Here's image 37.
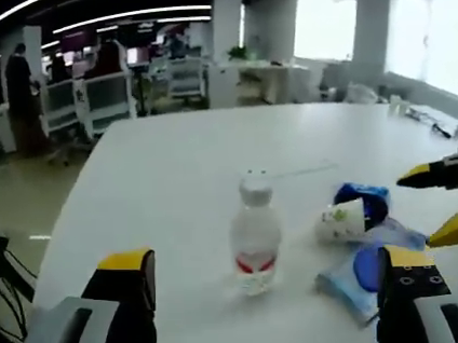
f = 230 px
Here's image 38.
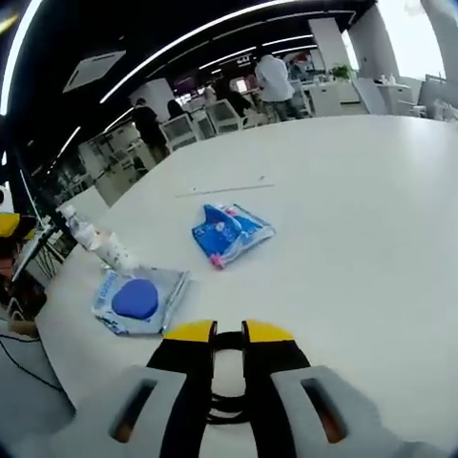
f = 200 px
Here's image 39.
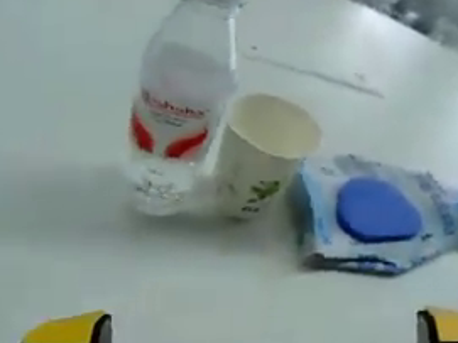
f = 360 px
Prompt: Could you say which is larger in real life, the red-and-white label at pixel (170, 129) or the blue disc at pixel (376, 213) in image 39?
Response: blue disc

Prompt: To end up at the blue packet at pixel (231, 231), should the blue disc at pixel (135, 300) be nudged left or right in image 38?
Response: right

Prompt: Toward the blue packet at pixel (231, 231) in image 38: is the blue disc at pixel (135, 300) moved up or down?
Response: up

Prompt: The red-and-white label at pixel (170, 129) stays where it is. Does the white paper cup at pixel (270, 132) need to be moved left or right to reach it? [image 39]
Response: left

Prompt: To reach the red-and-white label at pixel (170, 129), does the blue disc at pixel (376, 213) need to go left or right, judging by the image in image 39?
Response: left

